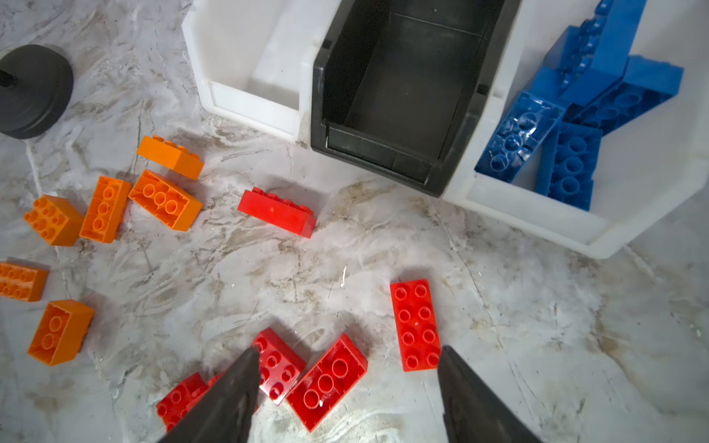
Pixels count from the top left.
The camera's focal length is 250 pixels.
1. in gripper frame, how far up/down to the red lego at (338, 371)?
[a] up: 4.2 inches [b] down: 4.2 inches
[b]
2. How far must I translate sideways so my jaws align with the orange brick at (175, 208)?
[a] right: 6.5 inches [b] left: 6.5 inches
[b]
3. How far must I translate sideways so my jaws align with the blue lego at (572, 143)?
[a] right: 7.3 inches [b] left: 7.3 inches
[a]
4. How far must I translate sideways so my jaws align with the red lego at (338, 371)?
left: 0.3 inches
